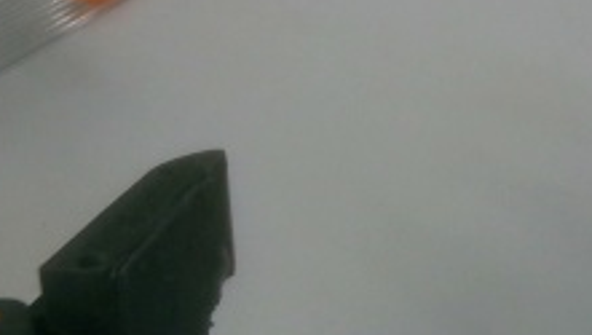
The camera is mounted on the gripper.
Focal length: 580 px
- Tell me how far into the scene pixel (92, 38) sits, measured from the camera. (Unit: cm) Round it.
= 39
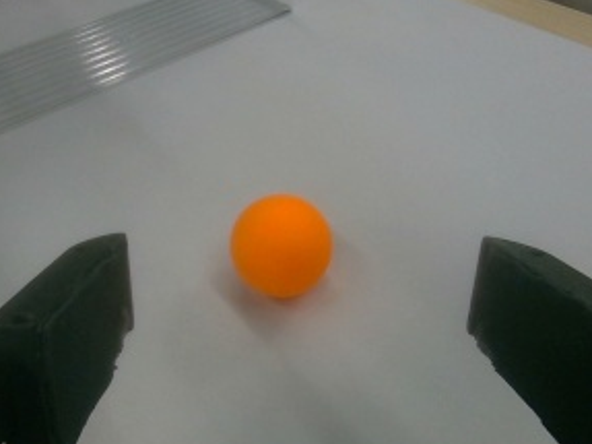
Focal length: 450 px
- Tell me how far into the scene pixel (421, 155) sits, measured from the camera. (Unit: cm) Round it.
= 25
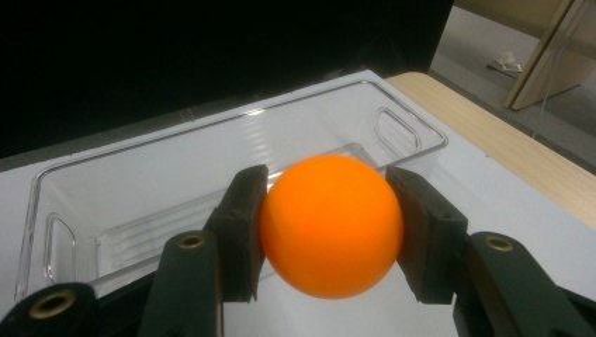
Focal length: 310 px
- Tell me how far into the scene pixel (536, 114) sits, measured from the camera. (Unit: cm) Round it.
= 153
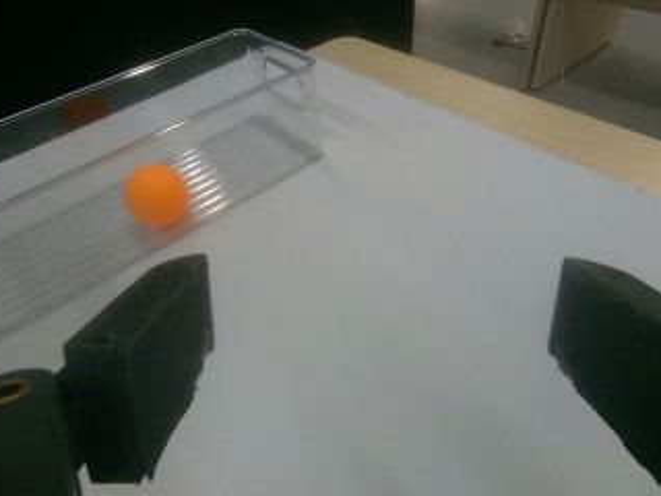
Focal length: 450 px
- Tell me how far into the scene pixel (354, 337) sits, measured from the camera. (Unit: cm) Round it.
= 23
